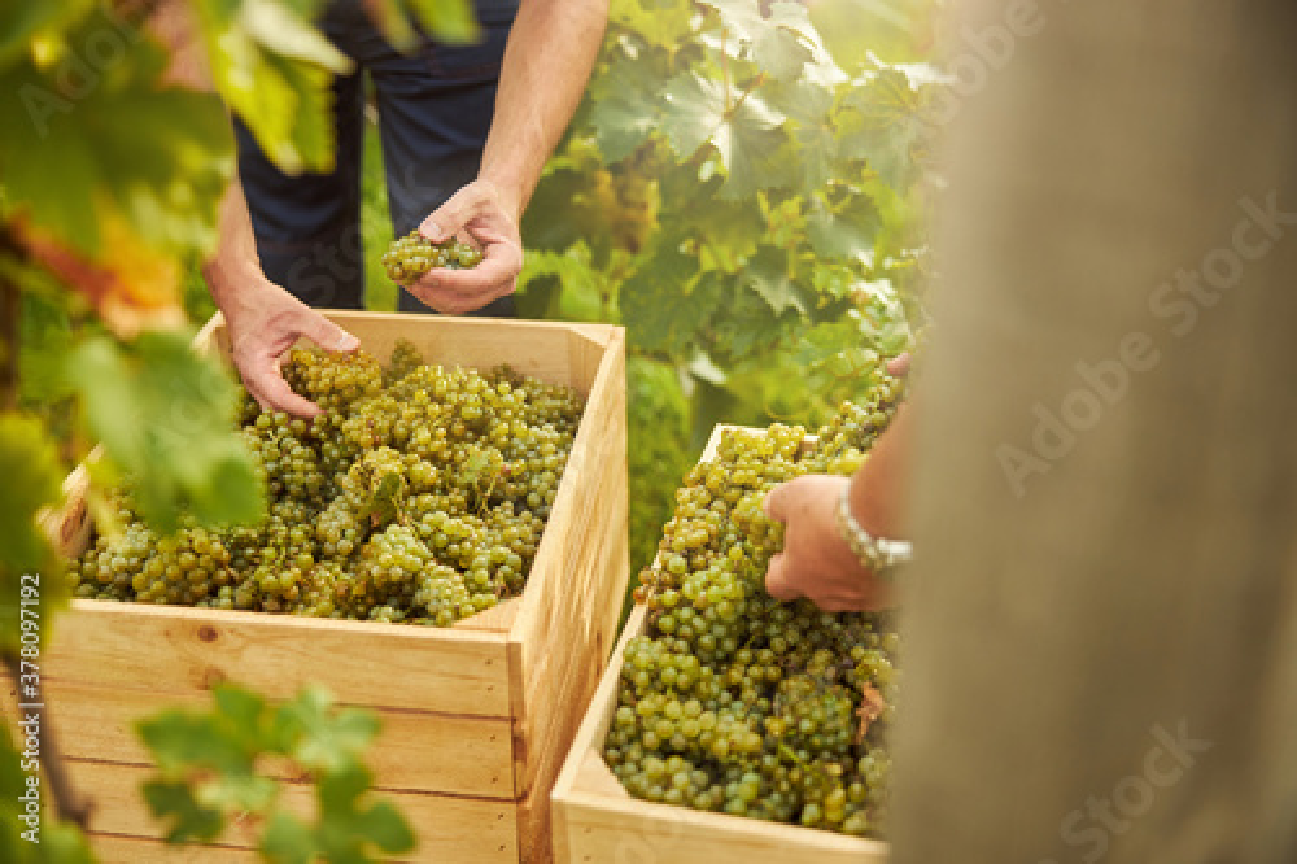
I want to know how far the beaded bracelet is from the camera. Give it in centimetres. No need to be exact. Say it as you would aloud.
One hundred twenty-one centimetres.
